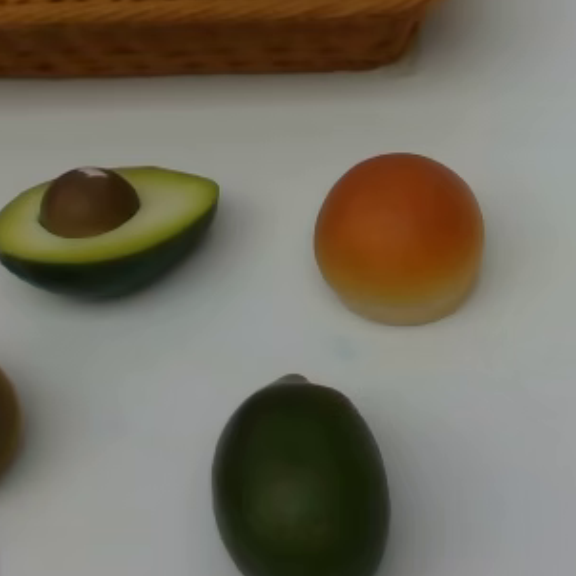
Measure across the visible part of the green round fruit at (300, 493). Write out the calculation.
True span: about 5.4 cm
Opposite edges: (214, 493), (388, 493)
Apparent span = 388 - 214 = 174 px
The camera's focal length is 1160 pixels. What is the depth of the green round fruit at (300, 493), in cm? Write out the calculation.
Depth = focal length * true span / apparent span = 1160 * 5.4 / 174 = 36.0 cm
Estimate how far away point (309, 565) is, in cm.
34.5
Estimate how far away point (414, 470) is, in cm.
41.6
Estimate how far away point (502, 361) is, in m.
0.45
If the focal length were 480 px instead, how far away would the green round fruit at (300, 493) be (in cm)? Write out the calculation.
Depth = focal length * true span / apparent span = 480 * 5.4 / 174 = 14.9 cm
